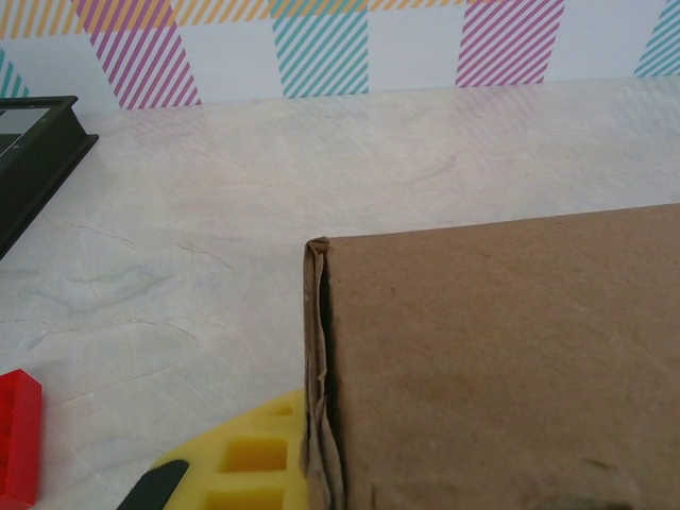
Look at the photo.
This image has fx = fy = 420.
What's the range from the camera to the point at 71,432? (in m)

0.210 m

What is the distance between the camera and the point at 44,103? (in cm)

37.1 cm

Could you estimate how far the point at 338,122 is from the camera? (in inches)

15.5 in

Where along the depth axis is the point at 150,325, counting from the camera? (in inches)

9.9 in

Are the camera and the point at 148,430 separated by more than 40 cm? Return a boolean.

false

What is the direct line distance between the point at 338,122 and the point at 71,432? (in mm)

315 mm

